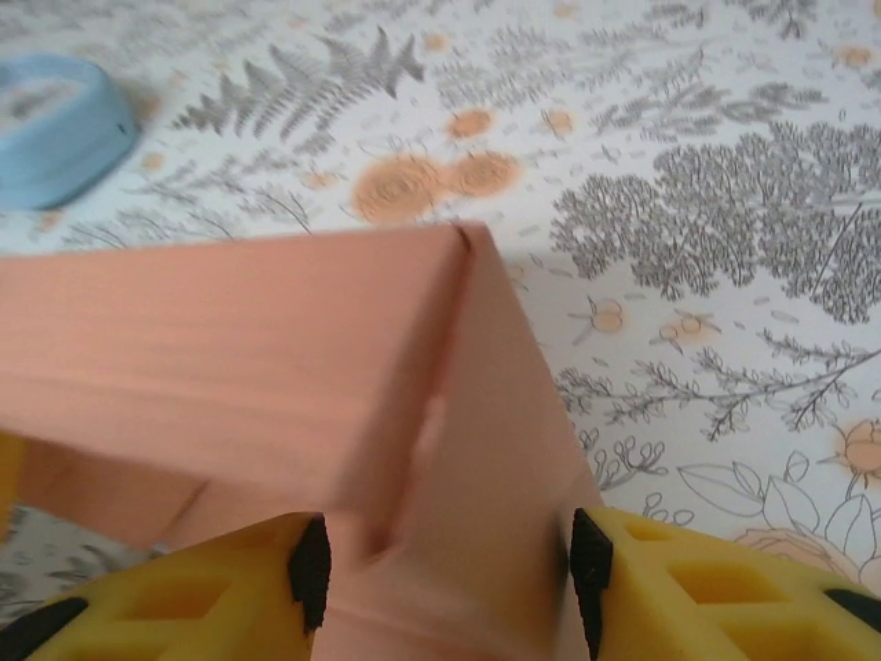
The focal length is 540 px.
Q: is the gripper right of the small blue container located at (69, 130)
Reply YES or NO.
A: YES
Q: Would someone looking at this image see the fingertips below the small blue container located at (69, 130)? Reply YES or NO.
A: YES
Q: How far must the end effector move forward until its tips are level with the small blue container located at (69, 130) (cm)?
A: 22.6 cm
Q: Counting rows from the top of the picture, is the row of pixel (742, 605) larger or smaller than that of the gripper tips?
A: larger
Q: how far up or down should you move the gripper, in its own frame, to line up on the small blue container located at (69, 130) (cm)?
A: up: 4.9 cm
